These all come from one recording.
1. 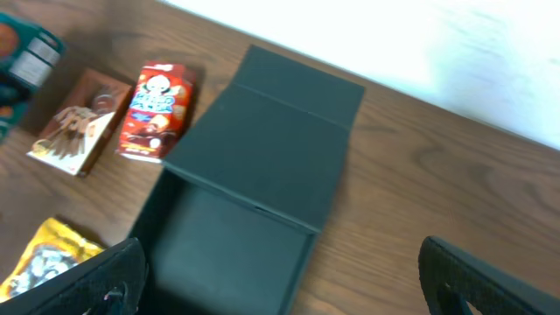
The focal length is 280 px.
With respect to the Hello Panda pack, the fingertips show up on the right side of the frame.
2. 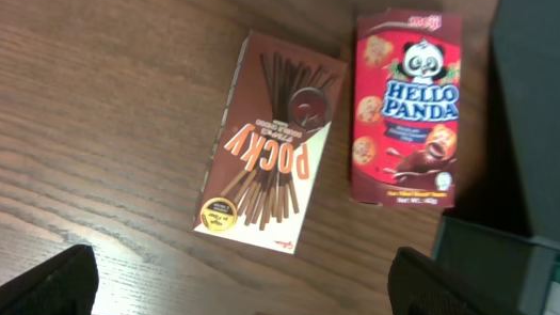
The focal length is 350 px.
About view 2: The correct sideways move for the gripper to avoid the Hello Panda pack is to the left.
